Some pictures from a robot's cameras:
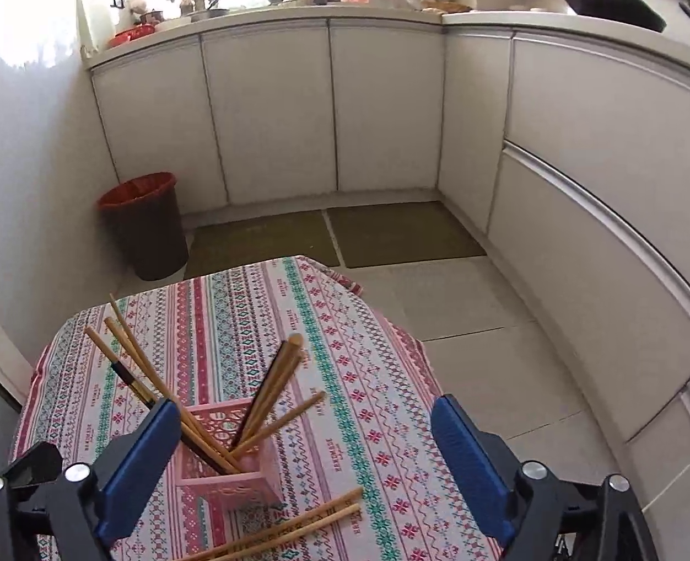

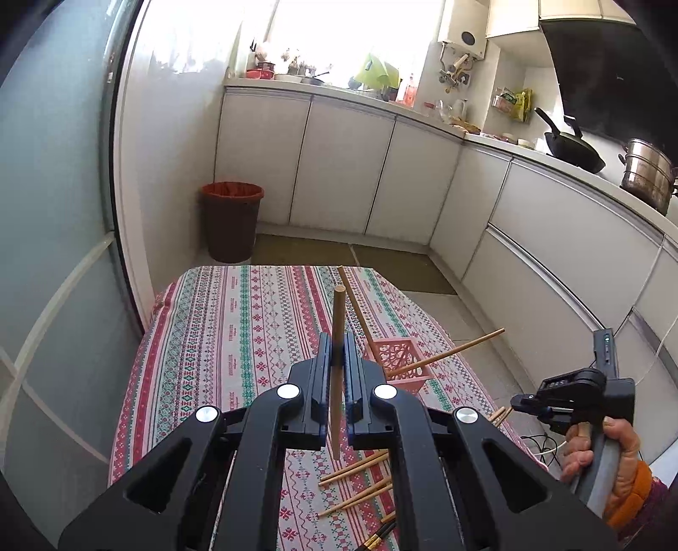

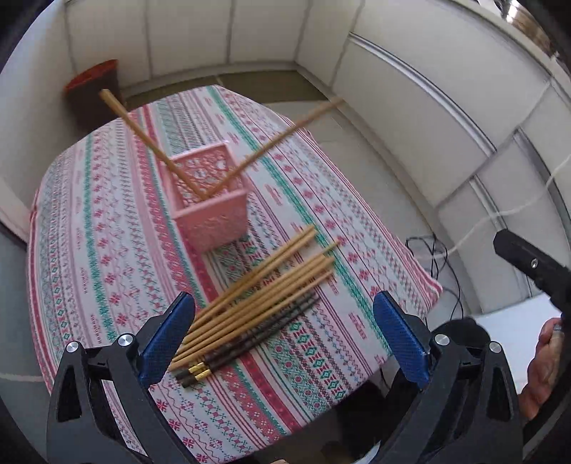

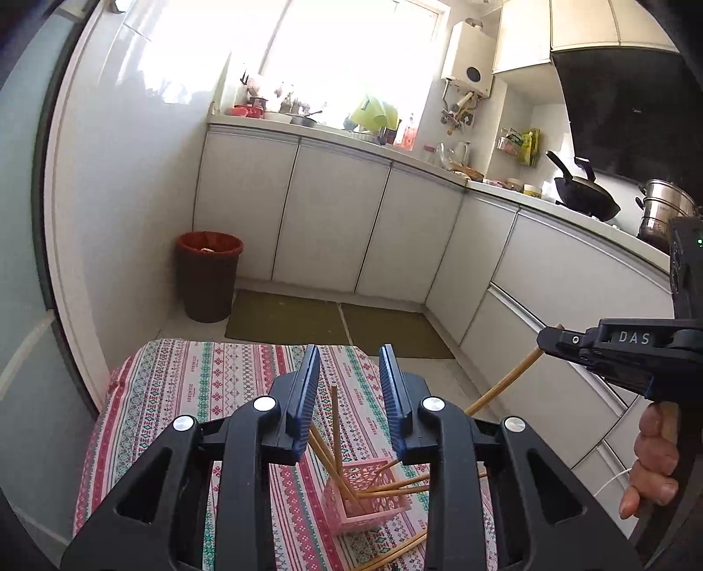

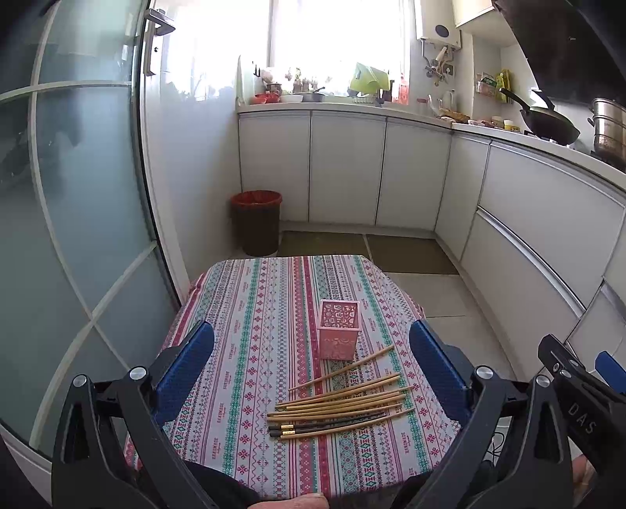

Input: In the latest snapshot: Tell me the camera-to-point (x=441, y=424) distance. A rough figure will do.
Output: 0.31 metres
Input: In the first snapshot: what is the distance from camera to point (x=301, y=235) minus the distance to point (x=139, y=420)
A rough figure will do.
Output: 0.83 metres
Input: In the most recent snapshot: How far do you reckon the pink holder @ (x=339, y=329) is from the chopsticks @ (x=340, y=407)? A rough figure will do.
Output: 0.14 metres
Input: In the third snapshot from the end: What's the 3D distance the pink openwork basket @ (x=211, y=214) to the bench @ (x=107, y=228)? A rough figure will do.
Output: 0.20 metres
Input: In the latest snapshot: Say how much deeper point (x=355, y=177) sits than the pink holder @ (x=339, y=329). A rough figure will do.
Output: 0.89 metres
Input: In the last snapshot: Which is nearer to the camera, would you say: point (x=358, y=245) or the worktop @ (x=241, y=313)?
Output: the worktop @ (x=241, y=313)
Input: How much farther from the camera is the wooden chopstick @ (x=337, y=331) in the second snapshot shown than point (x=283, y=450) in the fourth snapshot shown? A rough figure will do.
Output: 0.05 metres
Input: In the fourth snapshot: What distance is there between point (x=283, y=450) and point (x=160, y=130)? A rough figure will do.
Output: 0.80 metres
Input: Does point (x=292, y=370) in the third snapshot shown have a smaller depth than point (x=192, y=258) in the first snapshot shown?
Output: yes
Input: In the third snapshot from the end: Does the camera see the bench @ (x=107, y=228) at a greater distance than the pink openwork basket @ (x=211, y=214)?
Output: yes
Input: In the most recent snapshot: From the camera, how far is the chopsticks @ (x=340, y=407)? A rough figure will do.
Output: 0.36 metres
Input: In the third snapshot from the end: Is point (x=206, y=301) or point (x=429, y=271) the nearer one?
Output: point (x=206, y=301)
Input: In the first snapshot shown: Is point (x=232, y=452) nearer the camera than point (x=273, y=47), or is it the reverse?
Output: point (x=232, y=452)
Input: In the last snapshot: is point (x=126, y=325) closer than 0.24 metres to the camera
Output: no
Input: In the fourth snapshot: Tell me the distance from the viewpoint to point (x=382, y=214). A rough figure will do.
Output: 1.17 metres
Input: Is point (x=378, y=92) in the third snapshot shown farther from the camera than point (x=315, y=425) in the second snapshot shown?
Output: yes
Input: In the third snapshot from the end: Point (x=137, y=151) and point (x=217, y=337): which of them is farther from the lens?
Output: point (x=137, y=151)
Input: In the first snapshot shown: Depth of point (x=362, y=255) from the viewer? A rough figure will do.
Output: 1.08 metres
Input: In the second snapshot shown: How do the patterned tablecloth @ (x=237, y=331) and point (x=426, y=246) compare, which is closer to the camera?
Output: the patterned tablecloth @ (x=237, y=331)
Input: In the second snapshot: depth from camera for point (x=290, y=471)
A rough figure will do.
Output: 0.25 metres
